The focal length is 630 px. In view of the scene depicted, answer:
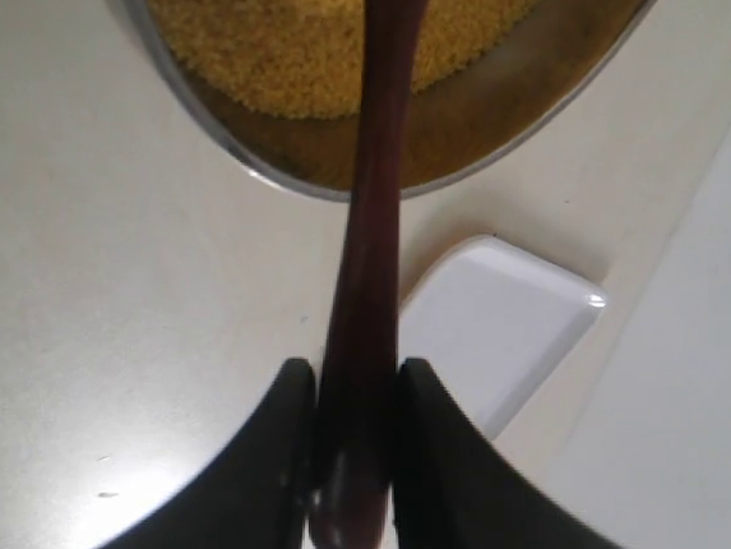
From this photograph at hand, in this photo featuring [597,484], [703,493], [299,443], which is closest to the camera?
[299,443]

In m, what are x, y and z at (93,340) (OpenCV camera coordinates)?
(-0.087, 0.021, 0.203)

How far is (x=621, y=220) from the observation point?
42.8cm

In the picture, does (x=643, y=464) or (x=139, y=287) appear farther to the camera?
(x=643, y=464)

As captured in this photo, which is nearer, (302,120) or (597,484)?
(302,120)

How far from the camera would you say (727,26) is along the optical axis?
13.34 inches

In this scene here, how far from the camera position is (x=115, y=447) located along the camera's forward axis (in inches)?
9.73

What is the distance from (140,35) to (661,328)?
1.833ft

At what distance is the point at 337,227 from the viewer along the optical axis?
0.797 ft

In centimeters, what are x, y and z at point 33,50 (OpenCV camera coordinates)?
(-7.3, -4.9, 13.6)

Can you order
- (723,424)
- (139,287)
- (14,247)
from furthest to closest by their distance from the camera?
1. (723,424)
2. (139,287)
3. (14,247)

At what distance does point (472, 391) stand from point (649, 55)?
255mm

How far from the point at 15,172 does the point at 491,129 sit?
117mm

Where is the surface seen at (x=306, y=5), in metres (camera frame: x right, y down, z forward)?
(-0.011, -0.050, 0.114)

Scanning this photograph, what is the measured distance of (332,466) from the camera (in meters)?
0.103

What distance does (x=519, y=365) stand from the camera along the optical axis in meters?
0.491

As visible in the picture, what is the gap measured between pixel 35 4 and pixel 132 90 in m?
0.030

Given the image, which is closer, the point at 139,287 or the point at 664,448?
the point at 139,287

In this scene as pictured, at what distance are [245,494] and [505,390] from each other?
0.455 metres

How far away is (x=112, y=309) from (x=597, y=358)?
0.531m

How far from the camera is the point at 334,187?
0.126 metres

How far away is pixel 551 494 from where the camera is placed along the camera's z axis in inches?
31.66

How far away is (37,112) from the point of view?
0.477 ft
